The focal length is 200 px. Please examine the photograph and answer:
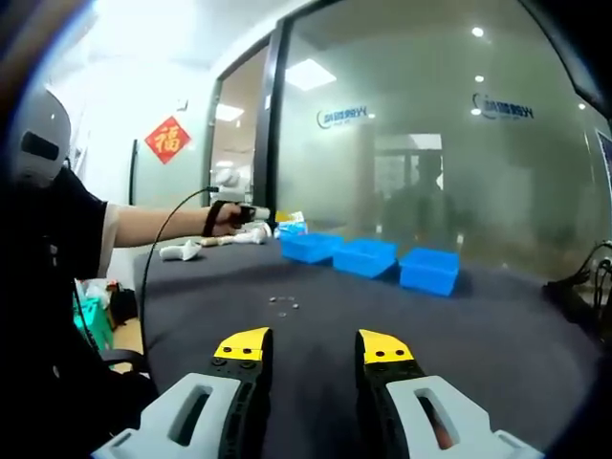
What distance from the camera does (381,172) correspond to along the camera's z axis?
0.664 meters

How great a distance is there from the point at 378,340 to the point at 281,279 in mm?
345

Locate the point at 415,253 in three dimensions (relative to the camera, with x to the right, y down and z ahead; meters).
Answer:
(0.253, 0.045, 0.467)

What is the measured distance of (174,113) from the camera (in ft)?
4.055

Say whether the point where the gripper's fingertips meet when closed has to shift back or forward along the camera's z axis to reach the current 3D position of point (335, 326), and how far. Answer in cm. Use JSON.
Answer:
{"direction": "forward", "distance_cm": 12.3}

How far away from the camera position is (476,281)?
36.1cm

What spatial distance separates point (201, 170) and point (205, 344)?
181.2 cm

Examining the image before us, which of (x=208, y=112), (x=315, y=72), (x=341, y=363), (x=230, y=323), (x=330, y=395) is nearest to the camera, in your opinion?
(x=330, y=395)

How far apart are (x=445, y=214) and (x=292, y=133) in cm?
77.8

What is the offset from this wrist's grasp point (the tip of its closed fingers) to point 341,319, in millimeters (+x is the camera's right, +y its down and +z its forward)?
(26, 62, 139)

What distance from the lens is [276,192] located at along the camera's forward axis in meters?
1.031

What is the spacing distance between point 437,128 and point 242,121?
4.529ft

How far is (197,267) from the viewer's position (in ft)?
1.482

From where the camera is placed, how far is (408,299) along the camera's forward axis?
0.318 meters

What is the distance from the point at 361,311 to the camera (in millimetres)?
288

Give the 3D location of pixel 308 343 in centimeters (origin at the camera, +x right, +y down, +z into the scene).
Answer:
(-0.8, 12.6, 21.3)

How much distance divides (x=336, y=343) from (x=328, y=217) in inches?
25.92

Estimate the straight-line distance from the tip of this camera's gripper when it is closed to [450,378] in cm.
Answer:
15.2

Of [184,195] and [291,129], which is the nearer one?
[291,129]

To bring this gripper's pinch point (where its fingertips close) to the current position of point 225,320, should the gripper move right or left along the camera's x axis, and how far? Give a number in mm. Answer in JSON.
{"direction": "left", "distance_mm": 137}

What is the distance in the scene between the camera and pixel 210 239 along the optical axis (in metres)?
0.687

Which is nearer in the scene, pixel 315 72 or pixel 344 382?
pixel 344 382

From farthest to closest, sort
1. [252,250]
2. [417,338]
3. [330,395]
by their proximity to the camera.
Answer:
1. [252,250]
2. [417,338]
3. [330,395]

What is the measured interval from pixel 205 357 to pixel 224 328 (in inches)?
2.39

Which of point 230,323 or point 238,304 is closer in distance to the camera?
point 230,323

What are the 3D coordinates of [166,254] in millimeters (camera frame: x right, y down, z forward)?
(-433, 54, 476)

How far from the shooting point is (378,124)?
635 mm
